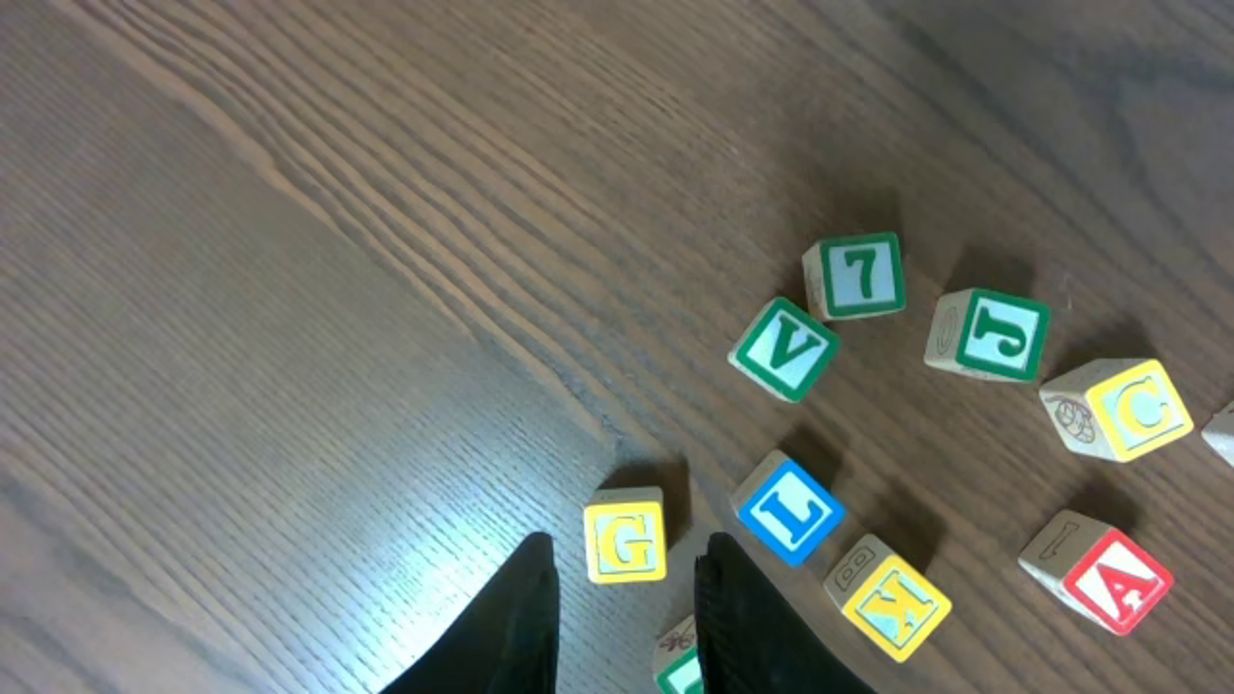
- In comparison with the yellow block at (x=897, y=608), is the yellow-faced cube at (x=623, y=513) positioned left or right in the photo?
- left
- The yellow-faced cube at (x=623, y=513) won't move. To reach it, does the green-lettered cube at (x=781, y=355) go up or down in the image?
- down
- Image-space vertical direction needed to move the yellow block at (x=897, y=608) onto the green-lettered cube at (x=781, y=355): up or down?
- up
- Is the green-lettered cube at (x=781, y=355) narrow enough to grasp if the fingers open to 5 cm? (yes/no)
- yes
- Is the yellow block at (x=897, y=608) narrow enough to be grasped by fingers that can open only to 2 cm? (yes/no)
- no
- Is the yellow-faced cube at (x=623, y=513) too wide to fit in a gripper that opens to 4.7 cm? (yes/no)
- no
